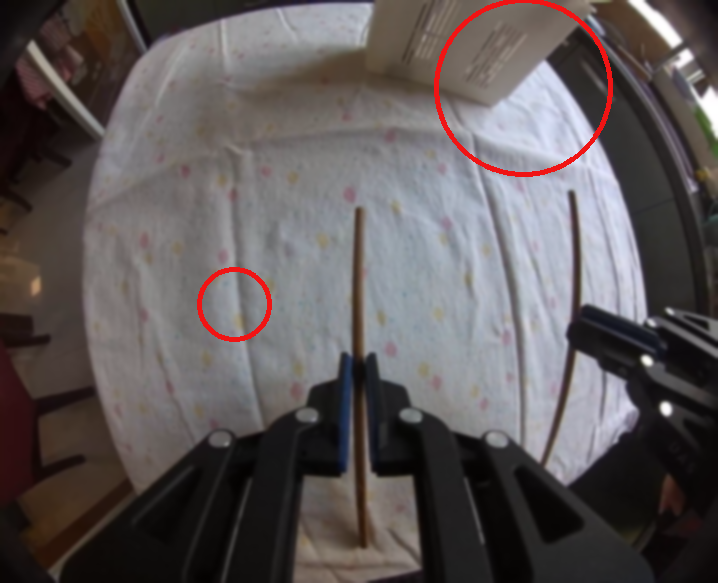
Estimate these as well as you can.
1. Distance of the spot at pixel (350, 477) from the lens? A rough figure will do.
Around 150 millimeters.
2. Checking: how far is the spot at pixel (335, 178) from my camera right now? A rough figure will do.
Roughly 168 millimeters from the viewpoint.
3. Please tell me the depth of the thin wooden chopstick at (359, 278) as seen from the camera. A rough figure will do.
I'd say 132 millimeters.
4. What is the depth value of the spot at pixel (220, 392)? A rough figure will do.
About 145 millimeters.
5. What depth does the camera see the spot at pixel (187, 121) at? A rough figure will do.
157 millimeters from the camera.
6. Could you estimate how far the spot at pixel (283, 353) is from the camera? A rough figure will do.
Approximately 153 millimeters.
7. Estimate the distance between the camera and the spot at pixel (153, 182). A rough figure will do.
Looks like 148 millimeters.
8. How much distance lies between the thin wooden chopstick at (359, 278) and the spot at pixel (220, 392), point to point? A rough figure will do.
roughly 107 millimeters
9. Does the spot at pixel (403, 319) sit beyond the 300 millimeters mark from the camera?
no
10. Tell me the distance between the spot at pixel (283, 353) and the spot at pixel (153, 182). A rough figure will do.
I get 156 millimeters.
